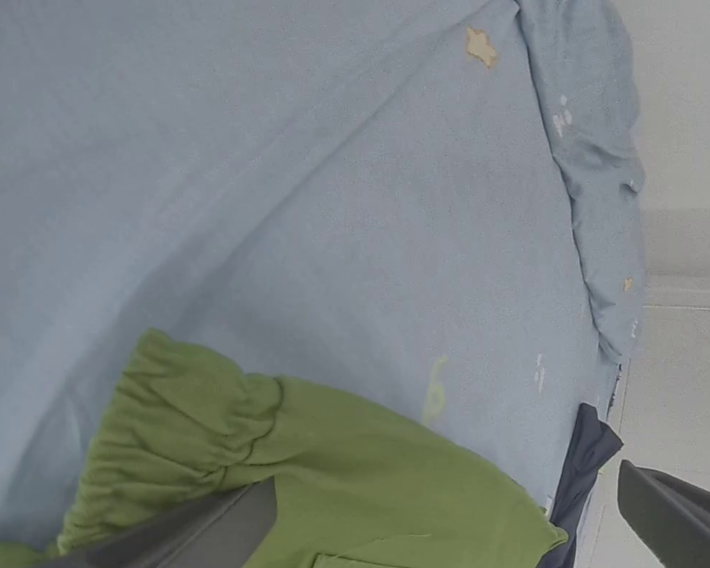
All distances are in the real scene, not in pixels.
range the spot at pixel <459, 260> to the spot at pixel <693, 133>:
1529 millimeters
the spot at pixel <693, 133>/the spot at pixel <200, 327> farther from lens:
the spot at pixel <693, 133>
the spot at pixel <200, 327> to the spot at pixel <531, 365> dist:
311 millimeters
